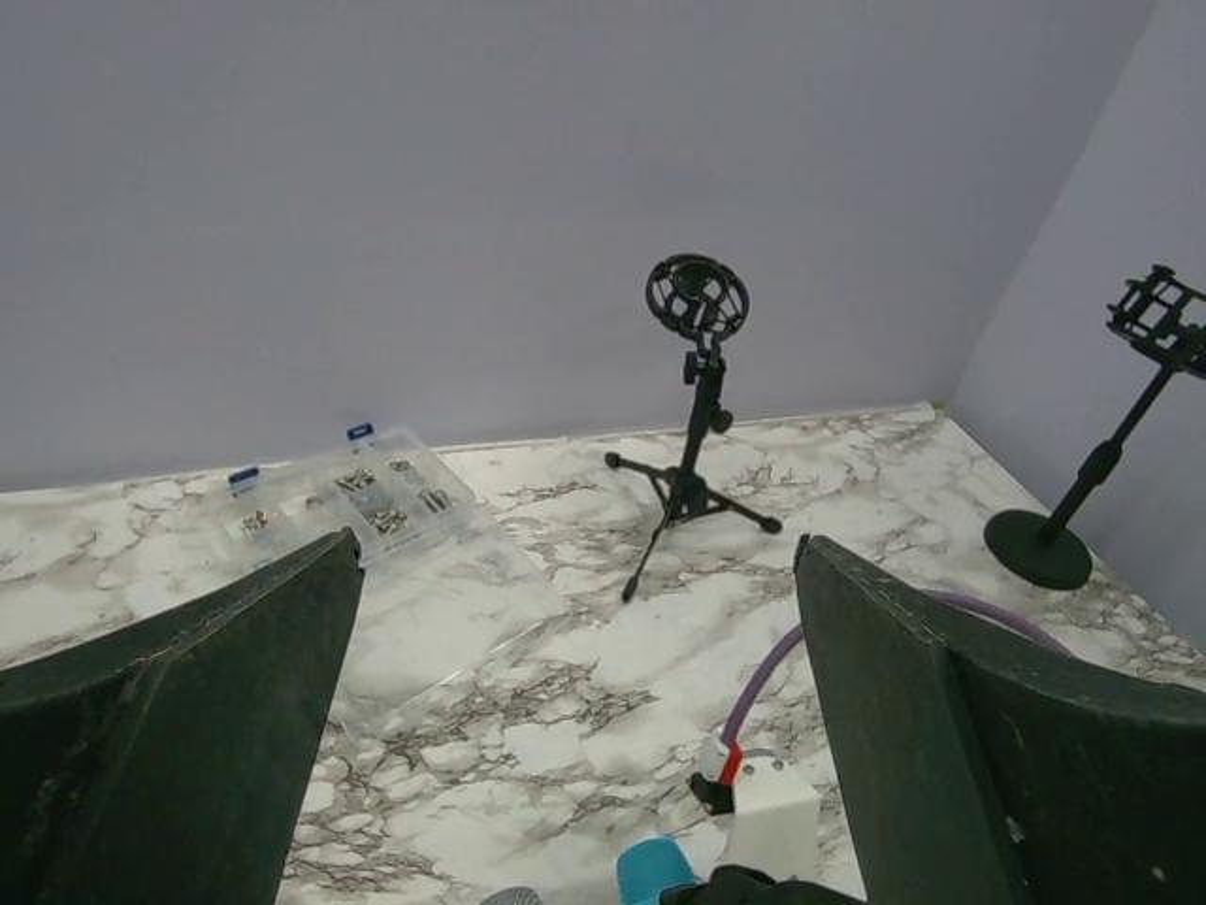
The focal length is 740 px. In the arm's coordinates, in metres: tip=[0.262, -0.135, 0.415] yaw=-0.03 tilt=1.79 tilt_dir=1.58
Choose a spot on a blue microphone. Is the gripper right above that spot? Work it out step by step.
Blue microphone: at (651, 868)
Spot straight below the gripper: below the image
Gap right in the image ≈ 0.083 m
Gap up in the image ≈ 0.093 m
Image right, in the arm's axes = (cos(yaw), sin(yaw)) = (cos(-0.03), sin(-0.03)) = (1.000, -0.030)
Image up, in the arm's axes = (-sin(yaw), cos(yaw)) = (0.030, 1.000)
Move = gap right × image right + gap up × image up = 0.083 × (1.000, -0.030) + 0.093 × (0.030, 1.000) = (0.086, 0.091) m
Target = tip + move = (0.262, -0.135) + (0.086, 0.091) = (0.348, -0.044) m
Length of the move = √(0.086² + 0.091²) = 0.125 m
Lined up (within 0.02 m)? 0.125 ≥ 0.02, so no
